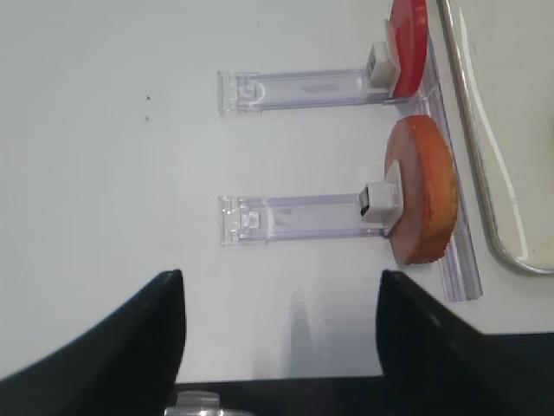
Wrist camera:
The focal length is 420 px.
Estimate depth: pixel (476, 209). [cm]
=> 32.6 centimeters
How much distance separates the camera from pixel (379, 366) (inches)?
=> 11.5 inches
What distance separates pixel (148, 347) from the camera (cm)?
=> 9.1 centimeters
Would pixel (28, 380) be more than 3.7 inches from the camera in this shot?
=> no
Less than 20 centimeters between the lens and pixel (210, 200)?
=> no
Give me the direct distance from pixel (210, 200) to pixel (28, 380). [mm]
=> 270 millimeters
